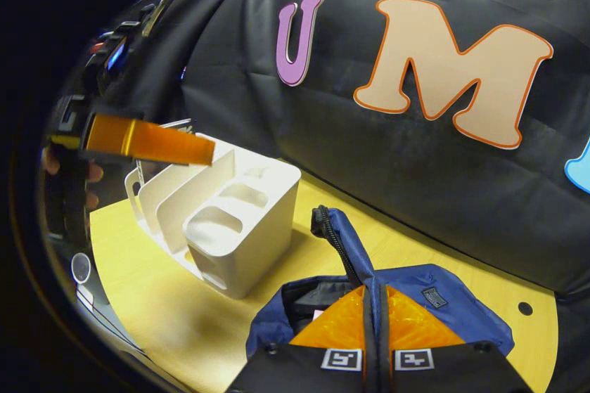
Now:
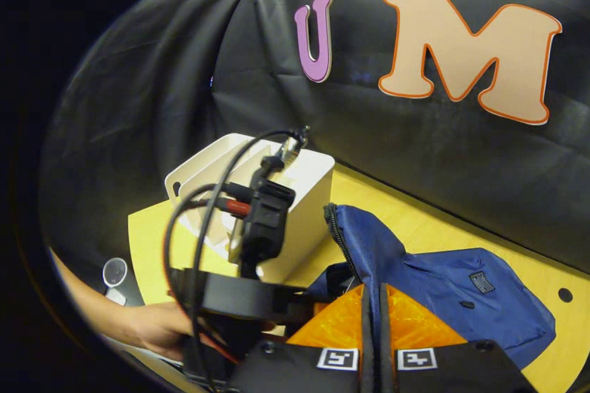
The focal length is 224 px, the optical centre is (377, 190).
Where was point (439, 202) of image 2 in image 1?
[401, 217]
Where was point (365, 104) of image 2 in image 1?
[336, 113]
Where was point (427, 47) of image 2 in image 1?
[410, 61]
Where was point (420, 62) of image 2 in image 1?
[400, 76]
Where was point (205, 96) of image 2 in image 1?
[174, 89]
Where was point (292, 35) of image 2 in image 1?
[272, 33]
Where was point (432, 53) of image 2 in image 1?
[414, 67]
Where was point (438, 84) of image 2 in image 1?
[415, 100]
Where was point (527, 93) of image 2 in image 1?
[502, 118]
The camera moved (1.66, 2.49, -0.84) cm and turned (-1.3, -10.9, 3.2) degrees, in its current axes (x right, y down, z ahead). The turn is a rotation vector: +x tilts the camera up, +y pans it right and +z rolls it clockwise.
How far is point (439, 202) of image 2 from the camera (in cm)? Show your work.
In image 1: (401, 217)
Lens distortion: small
Corrected for the turn = (401, 217) rotated by (1.3, 10.9, -3.2) degrees = (447, 210)
Disparity in x = 447 - 439 = 8 px, too small to triangulate
Estimated depth ≈ 61.1 cm
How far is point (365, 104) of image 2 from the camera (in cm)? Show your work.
In image 1: (336, 113)
Lens distortion: too large to triangulate
Estimated depth ≈ 54.0 cm
